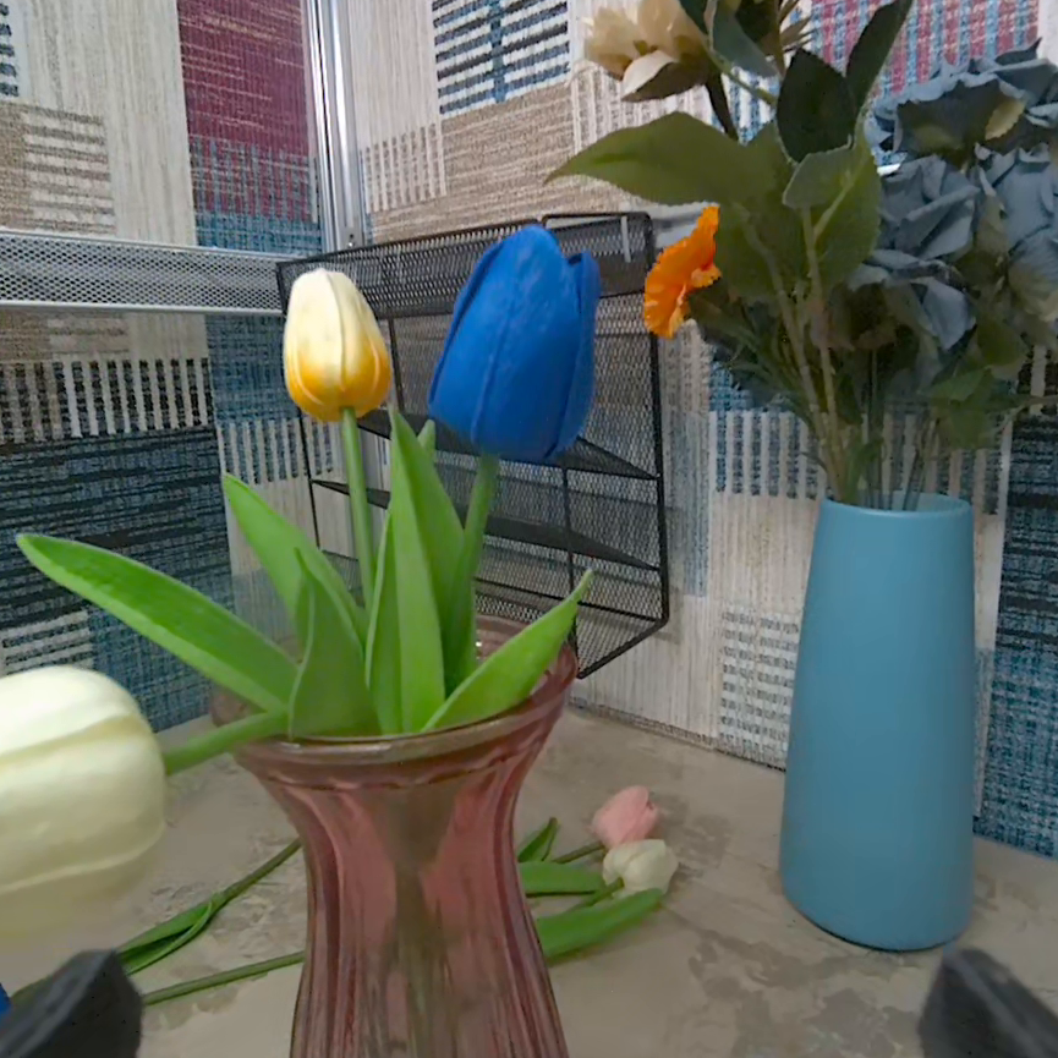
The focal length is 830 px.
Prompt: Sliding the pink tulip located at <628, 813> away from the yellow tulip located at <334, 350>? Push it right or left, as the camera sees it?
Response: right

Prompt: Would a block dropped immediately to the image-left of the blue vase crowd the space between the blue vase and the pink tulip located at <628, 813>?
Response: yes

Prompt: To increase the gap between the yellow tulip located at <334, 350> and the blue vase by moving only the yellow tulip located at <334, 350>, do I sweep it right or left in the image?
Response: left

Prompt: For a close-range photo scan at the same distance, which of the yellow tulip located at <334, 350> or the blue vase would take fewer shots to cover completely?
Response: the yellow tulip

